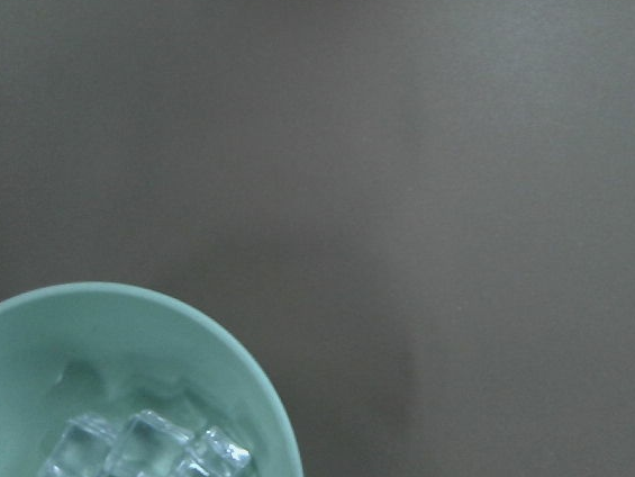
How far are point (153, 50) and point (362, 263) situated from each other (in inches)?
5.34

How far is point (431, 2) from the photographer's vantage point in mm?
239

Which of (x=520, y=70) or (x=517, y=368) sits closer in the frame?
(x=517, y=368)

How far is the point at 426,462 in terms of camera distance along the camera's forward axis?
203mm

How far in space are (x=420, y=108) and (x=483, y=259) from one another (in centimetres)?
7.2

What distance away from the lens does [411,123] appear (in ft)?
0.75

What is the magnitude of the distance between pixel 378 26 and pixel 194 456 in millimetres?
201

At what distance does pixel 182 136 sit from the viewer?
0.758 ft

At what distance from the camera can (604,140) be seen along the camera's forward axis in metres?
0.23

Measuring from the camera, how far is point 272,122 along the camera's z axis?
0.23 meters

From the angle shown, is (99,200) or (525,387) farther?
(99,200)

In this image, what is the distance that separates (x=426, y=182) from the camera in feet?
0.73

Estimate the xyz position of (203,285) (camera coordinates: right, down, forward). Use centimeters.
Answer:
(-4.7, 1.9, 21.8)

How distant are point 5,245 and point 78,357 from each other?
0.191 feet

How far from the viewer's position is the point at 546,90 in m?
0.23

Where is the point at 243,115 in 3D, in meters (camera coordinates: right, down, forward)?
(-0.033, -0.055, 0.232)

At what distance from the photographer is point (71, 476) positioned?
0.686ft

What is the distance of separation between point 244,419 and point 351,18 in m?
0.18

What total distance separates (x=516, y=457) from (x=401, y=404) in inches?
1.94

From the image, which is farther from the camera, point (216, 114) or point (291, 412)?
point (216, 114)

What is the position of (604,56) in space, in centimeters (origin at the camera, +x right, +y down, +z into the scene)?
(13.0, -8.3, 23.2)
